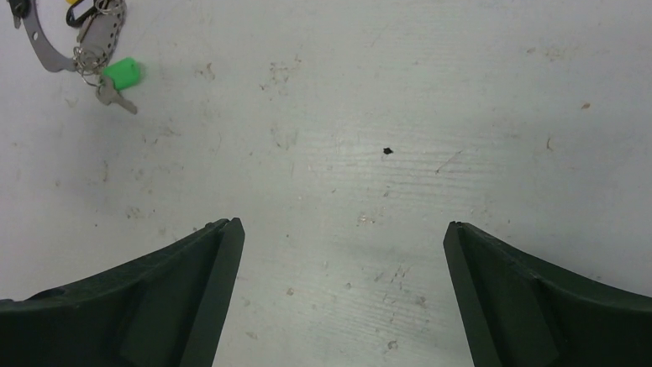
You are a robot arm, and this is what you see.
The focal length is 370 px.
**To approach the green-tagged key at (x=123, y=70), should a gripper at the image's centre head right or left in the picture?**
left

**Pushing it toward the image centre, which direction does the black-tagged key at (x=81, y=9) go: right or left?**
right

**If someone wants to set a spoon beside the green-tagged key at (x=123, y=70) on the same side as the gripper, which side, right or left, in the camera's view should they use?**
right

